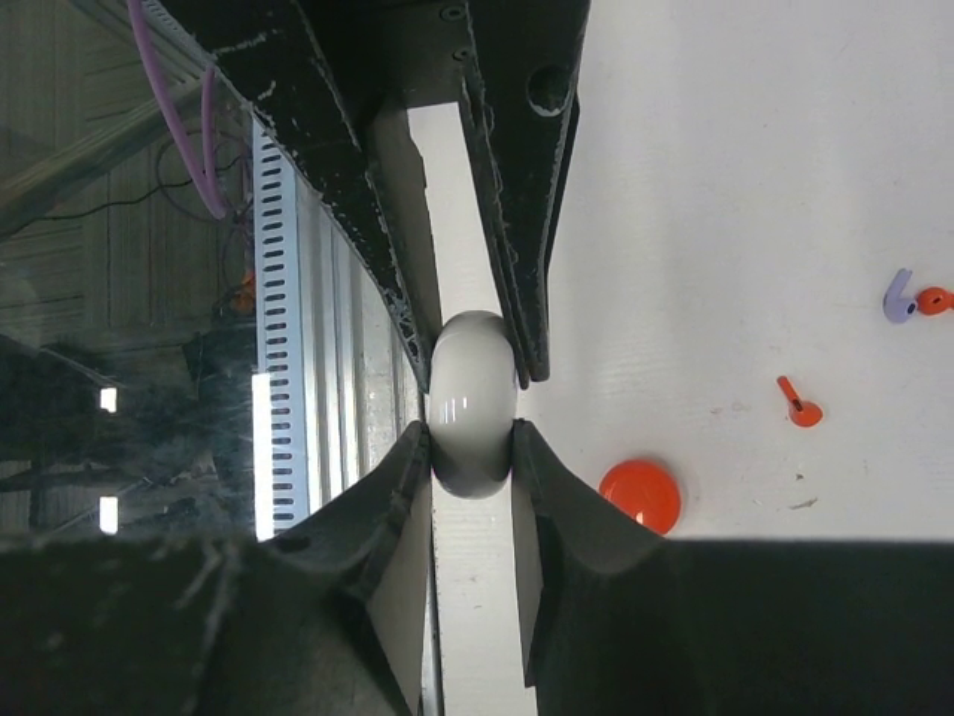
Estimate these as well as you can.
1. left or right to line up w/ the purple earbud? Answer in JSON.
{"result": "right"}
2. The purple earbud: how far in front of the fingers, along the direction the hand points? Measure in cm. Answer in JSON.
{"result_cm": 15.4}
